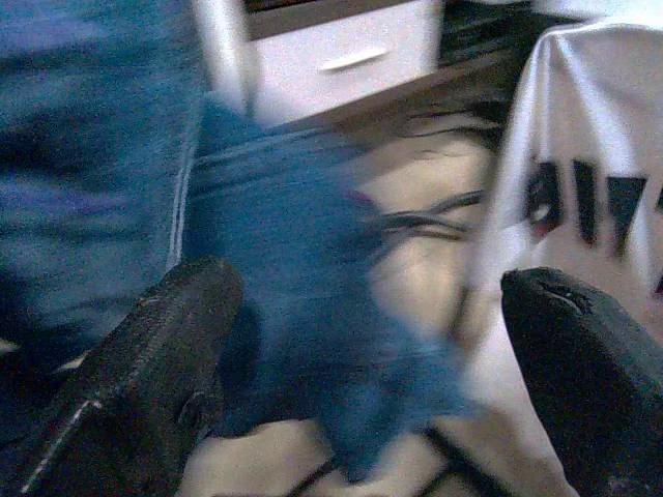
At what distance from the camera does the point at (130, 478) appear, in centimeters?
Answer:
It's 6.2 cm away.
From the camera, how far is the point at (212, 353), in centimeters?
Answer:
It's about 8.4 cm away.
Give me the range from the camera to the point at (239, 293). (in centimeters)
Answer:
It's 10.5 cm away.
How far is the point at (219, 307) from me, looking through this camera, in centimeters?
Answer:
About 8.8 cm.
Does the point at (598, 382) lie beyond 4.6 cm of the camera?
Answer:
Yes
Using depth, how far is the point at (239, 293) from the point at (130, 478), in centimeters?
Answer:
Estimated: 4.9 cm.
